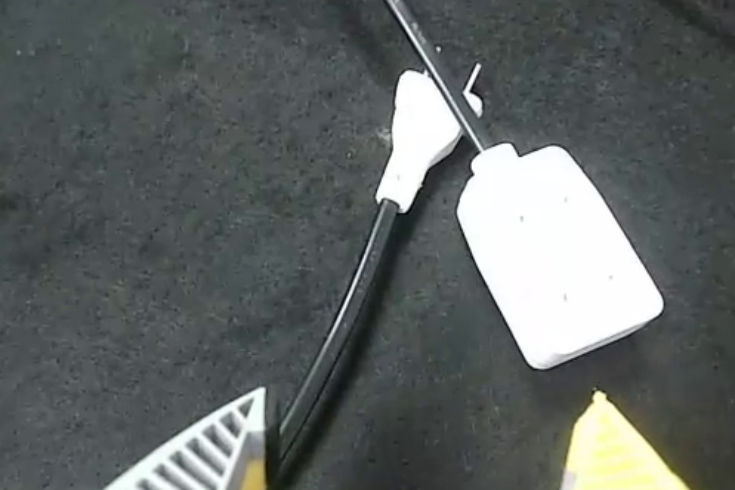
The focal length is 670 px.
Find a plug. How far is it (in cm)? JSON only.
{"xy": [426, 129], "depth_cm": 18.1}
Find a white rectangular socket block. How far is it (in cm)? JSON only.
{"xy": [570, 284], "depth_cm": 15.3}
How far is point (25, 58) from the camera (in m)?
0.21
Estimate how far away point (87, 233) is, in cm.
18.9
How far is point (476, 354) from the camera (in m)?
0.17
